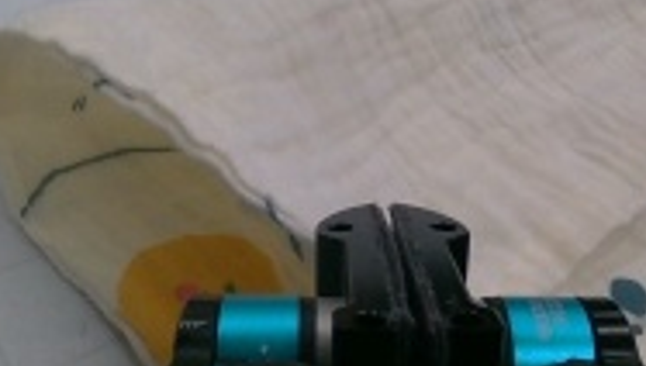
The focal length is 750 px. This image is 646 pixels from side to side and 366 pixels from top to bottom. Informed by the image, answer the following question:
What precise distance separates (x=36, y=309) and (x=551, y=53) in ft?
0.62

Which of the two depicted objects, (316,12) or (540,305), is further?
(316,12)

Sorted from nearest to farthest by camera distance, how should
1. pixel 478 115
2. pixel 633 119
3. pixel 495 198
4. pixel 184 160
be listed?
pixel 184 160 → pixel 495 198 → pixel 478 115 → pixel 633 119

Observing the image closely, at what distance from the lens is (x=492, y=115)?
224mm

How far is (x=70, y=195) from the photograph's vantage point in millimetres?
142

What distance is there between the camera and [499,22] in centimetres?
24.7

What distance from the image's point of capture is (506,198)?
0.20m

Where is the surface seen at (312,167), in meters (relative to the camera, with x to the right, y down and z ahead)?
(-0.003, -0.004, 0.182)

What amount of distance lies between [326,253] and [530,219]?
4.62 inches

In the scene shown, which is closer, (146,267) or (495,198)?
(146,267)

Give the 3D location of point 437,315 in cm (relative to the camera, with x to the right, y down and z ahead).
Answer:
(1.2, 1.4, 8.0)

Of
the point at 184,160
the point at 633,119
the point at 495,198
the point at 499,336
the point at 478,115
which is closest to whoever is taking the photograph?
the point at 499,336

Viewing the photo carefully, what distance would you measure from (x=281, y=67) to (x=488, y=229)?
66 millimetres

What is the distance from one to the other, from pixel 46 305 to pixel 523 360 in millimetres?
98

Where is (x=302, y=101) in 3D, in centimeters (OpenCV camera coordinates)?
(-0.5, -2.0, 19.0)

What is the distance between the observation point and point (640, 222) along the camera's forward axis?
21.2 centimetres

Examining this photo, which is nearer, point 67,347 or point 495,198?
point 67,347

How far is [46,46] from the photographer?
0.13 m

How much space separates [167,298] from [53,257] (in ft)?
0.11

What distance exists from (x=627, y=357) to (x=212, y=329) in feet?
0.15

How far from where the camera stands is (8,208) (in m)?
0.15

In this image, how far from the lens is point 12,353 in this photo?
0.438 ft

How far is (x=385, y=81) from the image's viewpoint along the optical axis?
20.9cm
